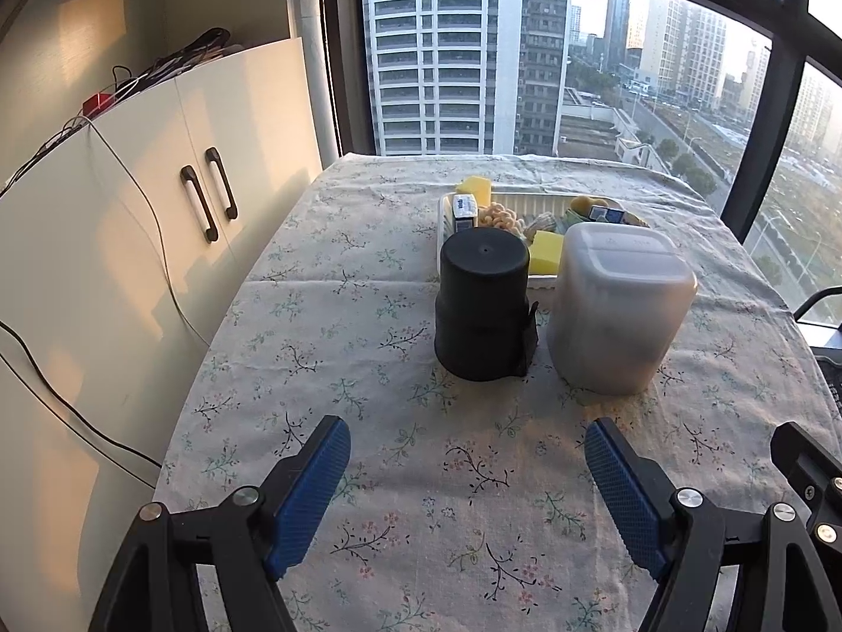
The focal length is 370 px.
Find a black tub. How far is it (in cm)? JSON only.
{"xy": [483, 303], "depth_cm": 27.3}
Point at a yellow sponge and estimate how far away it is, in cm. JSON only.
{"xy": [547, 251], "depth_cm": 41.8}
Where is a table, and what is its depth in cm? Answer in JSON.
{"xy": [410, 570], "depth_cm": 21.7}
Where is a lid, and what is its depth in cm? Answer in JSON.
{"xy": [617, 309], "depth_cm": 25.4}
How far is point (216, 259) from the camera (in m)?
0.472
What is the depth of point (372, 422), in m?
0.299
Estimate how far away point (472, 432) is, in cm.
29.4
